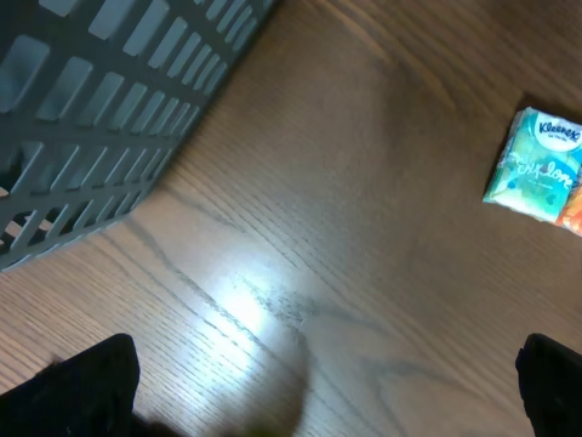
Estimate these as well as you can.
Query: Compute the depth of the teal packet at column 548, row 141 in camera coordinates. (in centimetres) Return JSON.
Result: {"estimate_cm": 28.4}
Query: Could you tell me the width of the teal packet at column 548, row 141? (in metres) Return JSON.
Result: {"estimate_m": 0.054}
